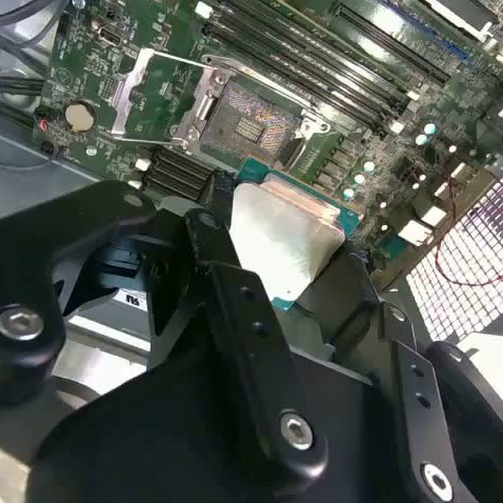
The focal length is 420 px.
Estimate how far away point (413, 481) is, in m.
0.064
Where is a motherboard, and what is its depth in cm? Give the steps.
Location: (359, 97)
Edge pixels: (36, 128), (478, 128)
Span in the image = 478 - 36 = 442 px
Real span ≈ 31.7 cm
Distance from the camera = focal length · real span / span in the image = 420 · 31.7 / 442 = 30.1 cm
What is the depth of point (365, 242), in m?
0.365
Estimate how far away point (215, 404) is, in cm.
6.9
